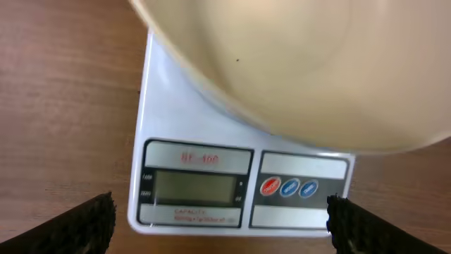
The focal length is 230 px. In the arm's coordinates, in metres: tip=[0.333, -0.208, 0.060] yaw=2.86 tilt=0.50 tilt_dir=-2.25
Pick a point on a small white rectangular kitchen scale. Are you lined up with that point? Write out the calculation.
Small white rectangular kitchen scale: at (227, 180)
Where the gripper would land: (207, 180)
Gap right in the image ≈ 0.014 m
Gap up in the image ≈ 0.000 m
Image right, in the arm's axes = (cos(yaw), sin(yaw)) = (cos(2.86), sin(2.86)) = (-0.961, 0.278)
Image up, in the arm's axes = (-sin(yaw), cos(yaw)) = (-0.278, -0.961)
Move = gap right * image right + gap up * image up = 0.014 * (-0.961, 0.278) + 0.000 * (-0.278, -0.961) = (-0.013, 0.004) m
Goal = tip + move = (0.333, -0.208) + (-0.013, 0.004) = (0.320, -0.204) m
Distance to move = sqrt((-0.013)^2 + 0.004^2) = 0.014 m
Lined up (within 0.02 m)? 0.014 < 0.02, so yes
